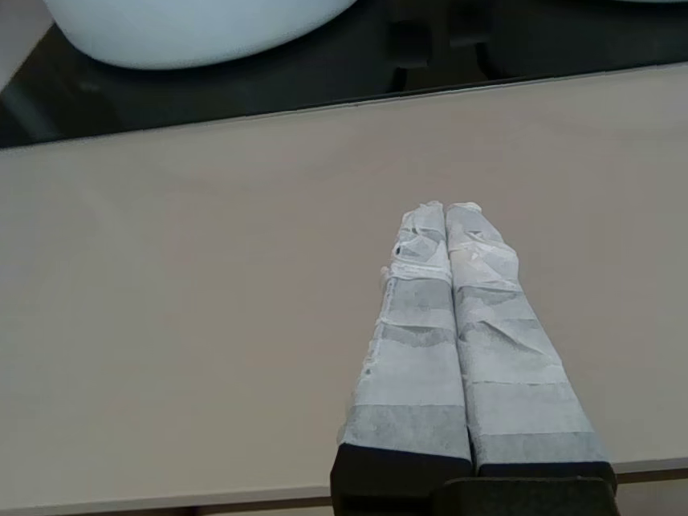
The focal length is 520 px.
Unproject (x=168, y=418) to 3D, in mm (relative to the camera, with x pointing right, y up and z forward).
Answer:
(-84, -77, 263)

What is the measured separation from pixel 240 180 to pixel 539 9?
0.29 meters

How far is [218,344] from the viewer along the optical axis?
0.928ft

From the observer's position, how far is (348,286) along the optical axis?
0.29 metres

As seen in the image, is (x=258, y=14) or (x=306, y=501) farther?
(x=258, y=14)

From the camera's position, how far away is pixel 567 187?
301 mm

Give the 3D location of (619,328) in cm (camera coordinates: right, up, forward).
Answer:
(13.3, -3.4, 24.1)

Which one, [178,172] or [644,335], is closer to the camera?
[644,335]

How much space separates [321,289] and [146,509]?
12.9 cm

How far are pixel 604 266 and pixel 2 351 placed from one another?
0.33m

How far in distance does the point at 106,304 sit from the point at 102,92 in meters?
0.23

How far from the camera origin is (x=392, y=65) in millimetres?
407

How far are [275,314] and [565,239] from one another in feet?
0.54

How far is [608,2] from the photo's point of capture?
40.7cm

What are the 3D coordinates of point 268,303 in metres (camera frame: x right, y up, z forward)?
(-0.040, -0.025, 0.292)

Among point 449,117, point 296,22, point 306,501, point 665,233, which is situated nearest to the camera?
point 306,501

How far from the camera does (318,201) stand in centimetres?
33.4

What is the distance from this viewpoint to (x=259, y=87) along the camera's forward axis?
1.383ft

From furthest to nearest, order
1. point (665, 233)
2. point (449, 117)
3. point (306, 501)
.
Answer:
1. point (449, 117)
2. point (665, 233)
3. point (306, 501)

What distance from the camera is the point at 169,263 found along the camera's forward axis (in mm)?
327

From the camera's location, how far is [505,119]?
1.137 ft

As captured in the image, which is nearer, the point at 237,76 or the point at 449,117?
the point at 449,117

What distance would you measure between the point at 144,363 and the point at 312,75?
0.25 meters
